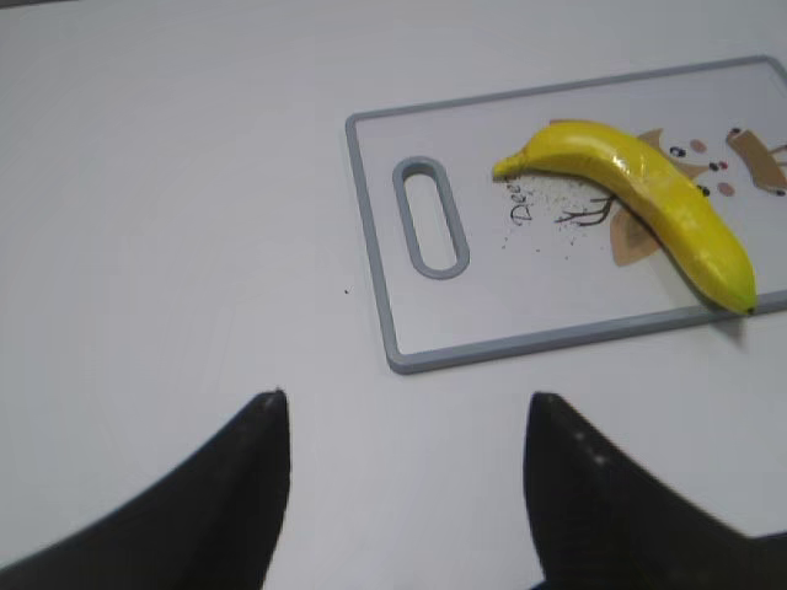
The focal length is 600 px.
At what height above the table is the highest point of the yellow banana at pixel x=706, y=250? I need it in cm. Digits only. 3.8
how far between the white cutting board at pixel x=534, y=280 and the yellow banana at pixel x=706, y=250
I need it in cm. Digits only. 10.3
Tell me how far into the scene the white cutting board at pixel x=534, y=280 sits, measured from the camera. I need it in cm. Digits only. 39.6
